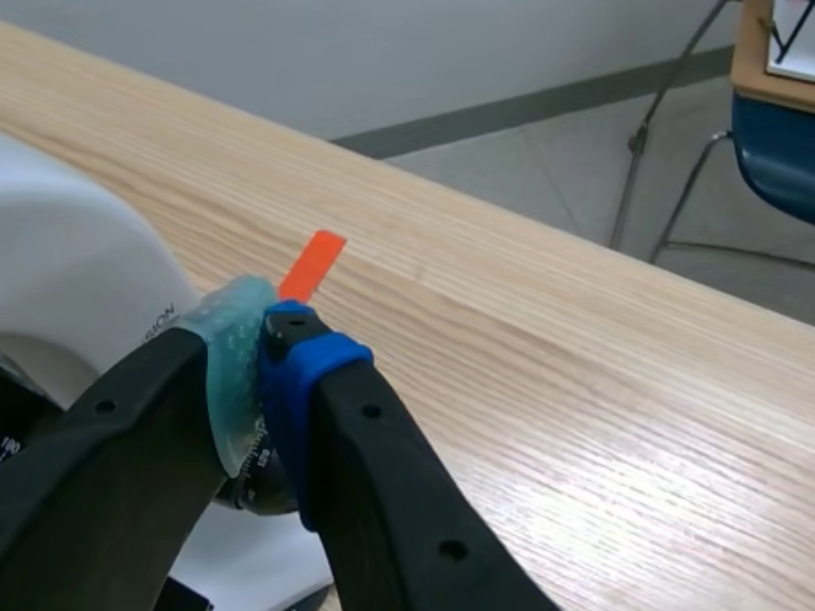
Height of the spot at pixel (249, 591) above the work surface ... 2.1 inches.
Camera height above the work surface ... 14.0 inches.
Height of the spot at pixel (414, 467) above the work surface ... 10.9 inches.
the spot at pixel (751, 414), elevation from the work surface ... 0.0 inches.
